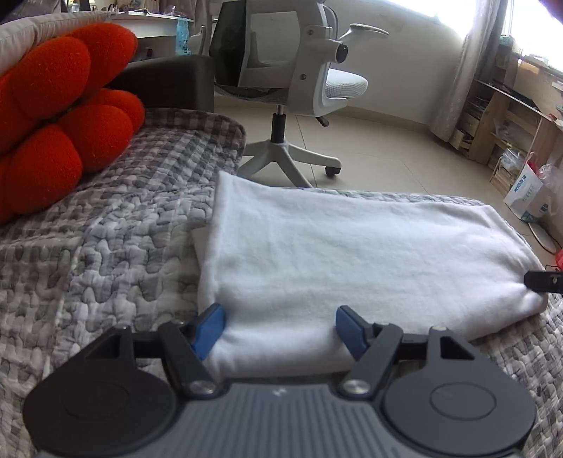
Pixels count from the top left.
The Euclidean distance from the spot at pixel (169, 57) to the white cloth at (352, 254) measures 21.7 in.
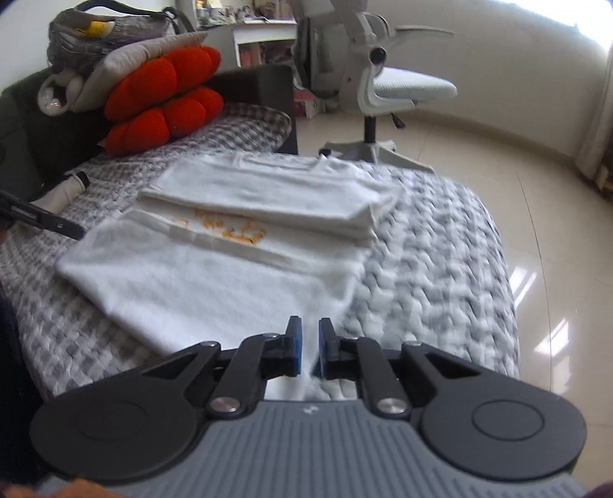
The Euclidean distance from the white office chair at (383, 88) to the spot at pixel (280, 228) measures 25.9 in.
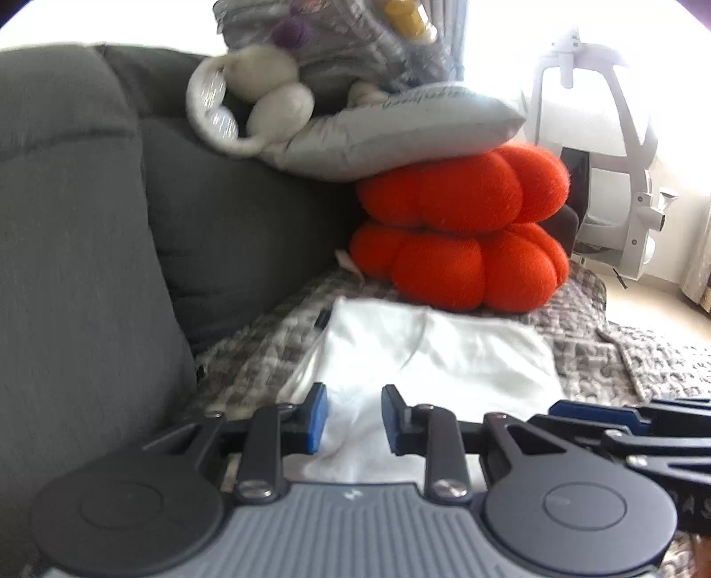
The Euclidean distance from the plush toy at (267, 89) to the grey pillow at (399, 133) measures 7.7 in.
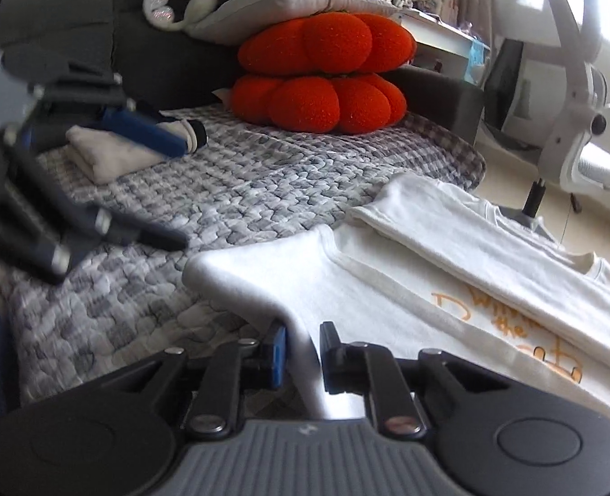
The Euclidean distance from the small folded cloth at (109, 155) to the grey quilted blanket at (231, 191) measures 7.6 in.
